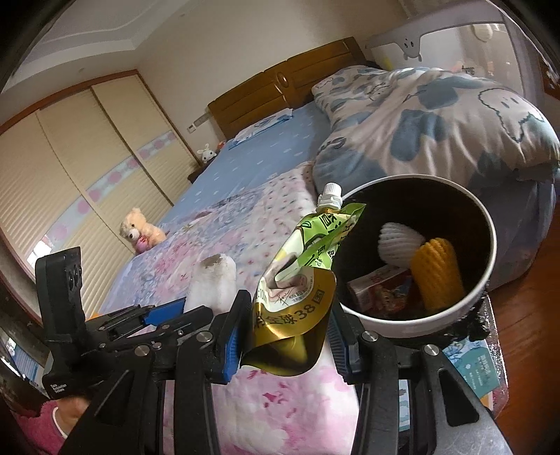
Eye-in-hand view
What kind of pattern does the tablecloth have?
The tablecloth has a pink floral pattern on a pale background.
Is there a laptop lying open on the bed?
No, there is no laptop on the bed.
Find the depth of the spot at pixel <314, 57>. I need it in m.
approximately 1.538 metres
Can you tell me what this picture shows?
A black gripper holds a shiny gold and green pouch with a white cap over a floral-covered table, next to a dark round bowl of items, in a bedroom with a bed and wardrobe.
How far is the point at <378, 284> from me, looking through this camera in m?
approximately 0.256 metres
